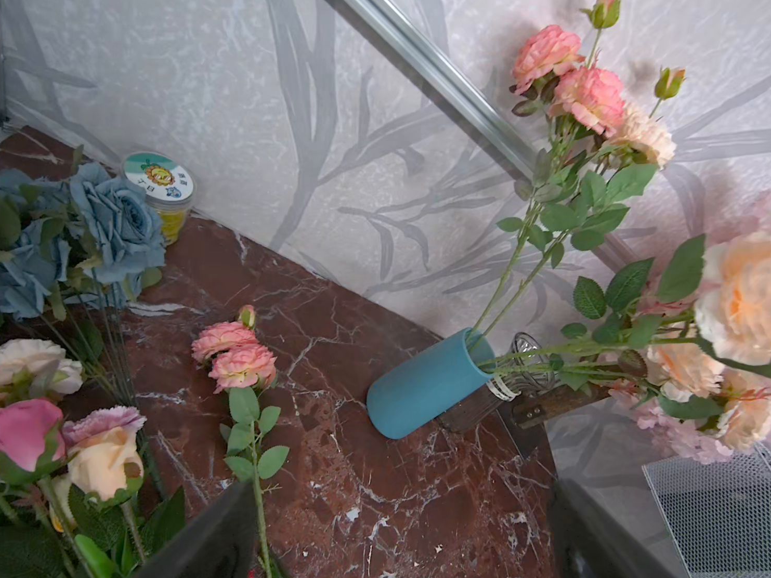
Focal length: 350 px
Operator question: how far should I jog the arm left/right and up/down to center on the smaller pink spray? No need to be exact.
Answer: Right 19 cm, then up 10 cm
The blue vase — how far ahead of the fingertips along the approach axis? No need to be exact.
Answer: Approximately 33 cm
Relative to my fingertips, how far to the side is the blue vase? No need to be exact.
Answer: Right 4 cm
